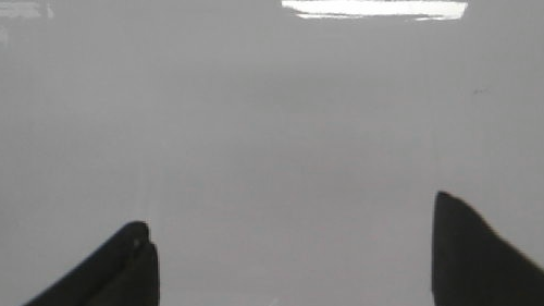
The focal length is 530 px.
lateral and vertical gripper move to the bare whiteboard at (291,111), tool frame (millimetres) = 2 to the left, 60 down
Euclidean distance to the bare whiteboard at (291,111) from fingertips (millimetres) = 254
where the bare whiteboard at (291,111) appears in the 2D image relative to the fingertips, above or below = above
